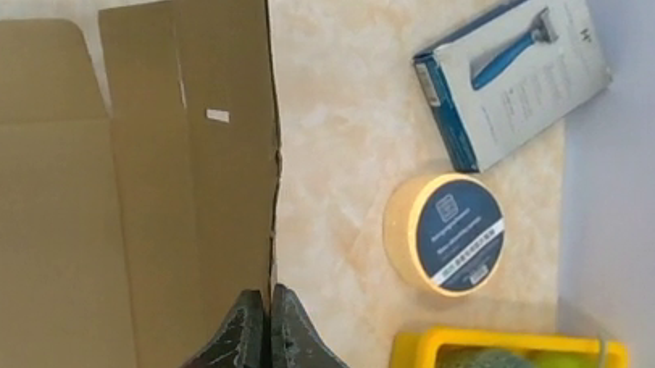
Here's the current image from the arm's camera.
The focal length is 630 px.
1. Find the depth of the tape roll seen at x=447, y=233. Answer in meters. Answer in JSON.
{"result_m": 0.524}
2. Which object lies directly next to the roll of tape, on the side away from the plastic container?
A box with a picture of a razor on it lies next to the roll of tape.
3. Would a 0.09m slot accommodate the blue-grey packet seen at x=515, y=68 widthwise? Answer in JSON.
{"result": false}
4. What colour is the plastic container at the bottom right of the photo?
The plastic container is yellow.
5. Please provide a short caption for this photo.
A robotic gripper is positioned at the edge of a piece of cardboard, with assorted household items nearby.
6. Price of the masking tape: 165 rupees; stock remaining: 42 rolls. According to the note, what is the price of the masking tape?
The price of the masking tape is 165 rupees.
